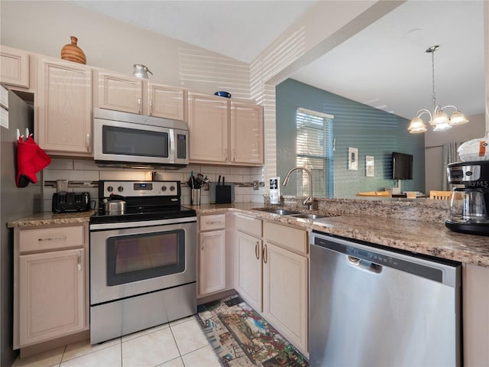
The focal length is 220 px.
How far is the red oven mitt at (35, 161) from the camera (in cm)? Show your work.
Opposite edges: (28, 135), (28, 185)
Real size ≈ 33.2 cm
Apparent size = 185 - 135 = 50 px
Depth = focal length × real size / apparent size = 220 × 33.2 / 50 = 146.1 cm
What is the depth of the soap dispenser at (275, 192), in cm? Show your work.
Opposite edges: (274, 177), (275, 204)
Real size ≈ 28.1 cm
Apparent size = √((275 - 274)² + (204 - 177)²) = 27 px
Depth = focal length × real size / apparent size = 220 × 28.1 / 27 = 229.0 cm
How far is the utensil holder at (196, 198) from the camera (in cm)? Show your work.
Opposite edges: (195, 188), (195, 205)
Real size ≈ 18.8 cm
Apparent size = 205 - 188 = 17 px
Depth = focal length × real size / apparent size = 220 × 18.8 / 17 = 243.3 cm
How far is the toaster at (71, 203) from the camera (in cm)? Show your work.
Opposite edges: (51, 203), (91, 203)
Real size ≈ 31.6 cm
Apparent size = 91 - 51 = 40 px
Depth = focal length × real size / apparent size = 220 × 31.6 / 40 = 173.8 cm
